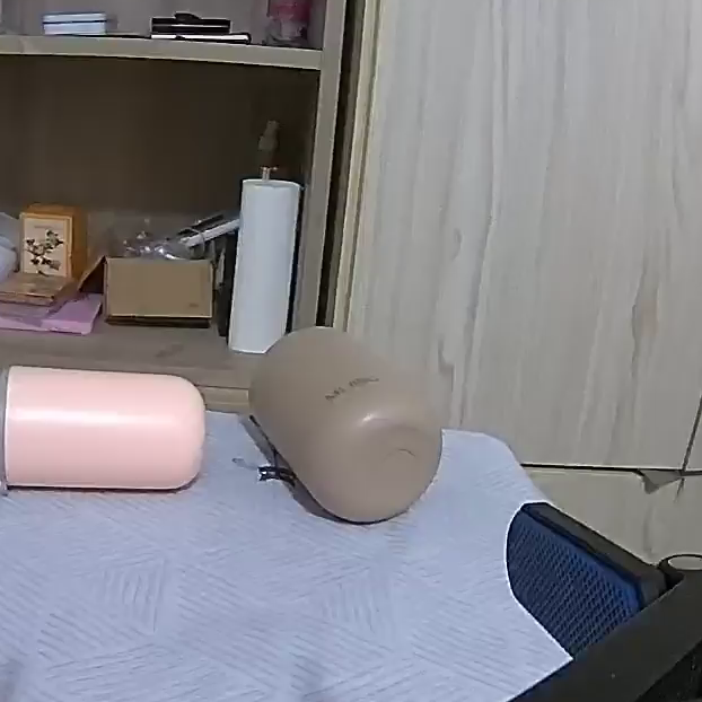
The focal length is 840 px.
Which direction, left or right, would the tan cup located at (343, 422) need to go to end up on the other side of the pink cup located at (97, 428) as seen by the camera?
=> left
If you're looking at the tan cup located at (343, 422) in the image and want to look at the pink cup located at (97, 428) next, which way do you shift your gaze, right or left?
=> left
